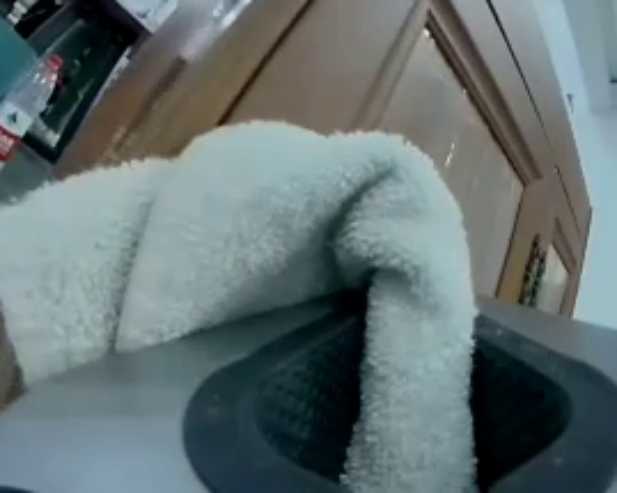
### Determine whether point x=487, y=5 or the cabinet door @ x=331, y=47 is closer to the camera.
The cabinet door @ x=331, y=47 is closer to the camera.

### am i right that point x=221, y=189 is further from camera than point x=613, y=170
No

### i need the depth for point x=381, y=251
Looks like 3.3 in.

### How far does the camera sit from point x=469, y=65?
The camera is 5.8 in from point x=469, y=65.

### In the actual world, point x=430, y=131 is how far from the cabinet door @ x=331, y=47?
approx 2.8 in

